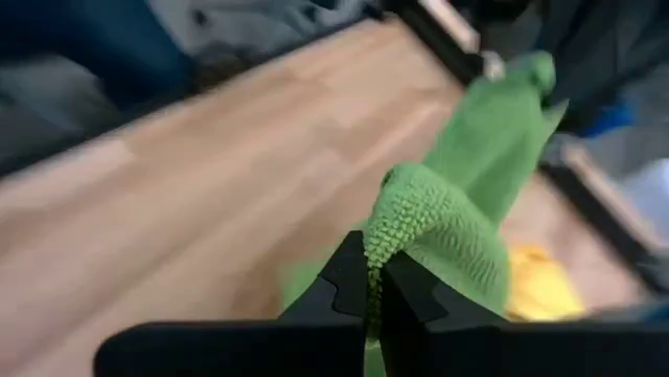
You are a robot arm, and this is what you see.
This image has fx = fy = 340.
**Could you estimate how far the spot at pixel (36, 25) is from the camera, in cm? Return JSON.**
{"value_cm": 63.7}

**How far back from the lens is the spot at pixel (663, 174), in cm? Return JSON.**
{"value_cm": 153.8}

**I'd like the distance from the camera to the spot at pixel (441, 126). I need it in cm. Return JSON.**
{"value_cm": 57.9}

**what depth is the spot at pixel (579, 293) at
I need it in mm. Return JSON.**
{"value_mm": 557}

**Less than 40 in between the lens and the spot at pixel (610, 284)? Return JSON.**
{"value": true}

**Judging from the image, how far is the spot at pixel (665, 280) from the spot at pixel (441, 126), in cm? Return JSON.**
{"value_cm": 55.0}

